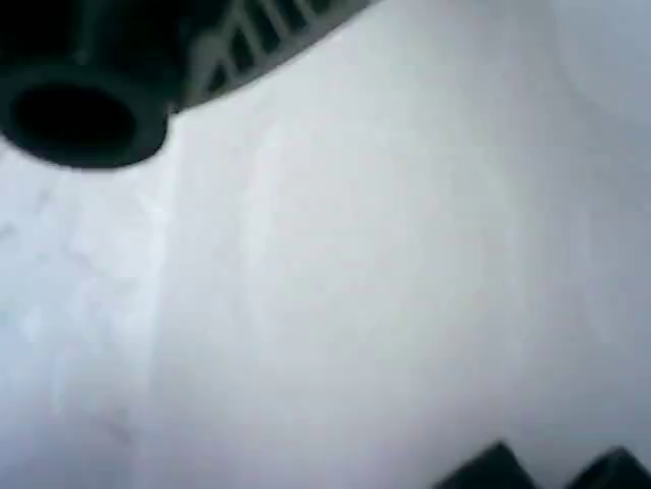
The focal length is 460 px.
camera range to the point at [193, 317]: 0.077 metres
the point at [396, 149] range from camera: 0.097 metres
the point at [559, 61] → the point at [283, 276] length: 0.093 metres
